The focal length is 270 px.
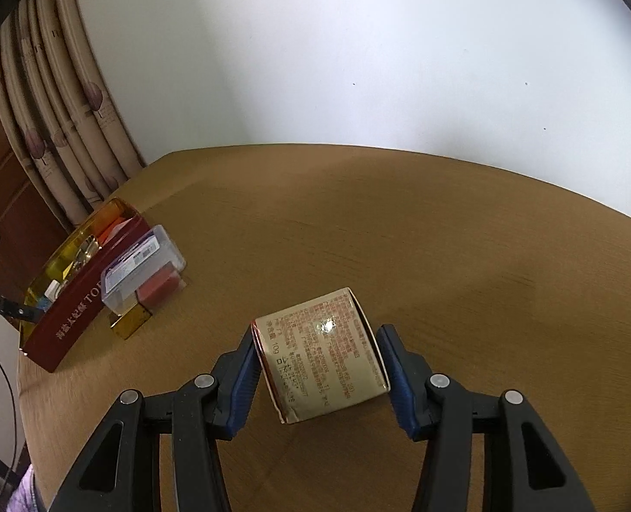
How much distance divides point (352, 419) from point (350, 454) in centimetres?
2.1

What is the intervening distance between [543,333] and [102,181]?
1236 millimetres

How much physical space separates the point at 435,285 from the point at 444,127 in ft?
0.829

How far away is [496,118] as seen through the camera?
0.246 meters

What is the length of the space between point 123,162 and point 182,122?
0.470 m

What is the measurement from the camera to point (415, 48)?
9.42 inches

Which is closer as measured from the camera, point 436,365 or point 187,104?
point 436,365

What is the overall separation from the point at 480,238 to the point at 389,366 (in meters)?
0.157

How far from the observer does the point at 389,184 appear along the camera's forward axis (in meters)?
0.269

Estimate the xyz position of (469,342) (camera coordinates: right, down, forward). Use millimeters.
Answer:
(95, 53, 138)

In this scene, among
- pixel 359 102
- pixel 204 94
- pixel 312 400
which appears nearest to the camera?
pixel 312 400

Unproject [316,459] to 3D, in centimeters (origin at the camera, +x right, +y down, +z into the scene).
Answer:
(0.0, 11.1, 11.3)

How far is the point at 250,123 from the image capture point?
48.1cm

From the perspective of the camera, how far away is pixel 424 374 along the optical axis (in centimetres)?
7.9

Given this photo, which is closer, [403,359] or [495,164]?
[403,359]

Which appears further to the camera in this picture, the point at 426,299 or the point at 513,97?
the point at 513,97

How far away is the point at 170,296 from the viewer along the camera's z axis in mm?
230

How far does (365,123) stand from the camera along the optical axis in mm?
365

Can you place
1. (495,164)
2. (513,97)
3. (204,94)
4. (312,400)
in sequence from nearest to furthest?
(312,400) < (513,97) < (495,164) < (204,94)

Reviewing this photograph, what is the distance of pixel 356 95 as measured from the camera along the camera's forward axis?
1.107ft

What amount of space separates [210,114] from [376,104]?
389 mm

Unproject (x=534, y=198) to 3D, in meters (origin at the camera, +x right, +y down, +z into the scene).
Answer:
(0.231, -0.062, 0.205)

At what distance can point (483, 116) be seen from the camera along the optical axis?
0.256 metres
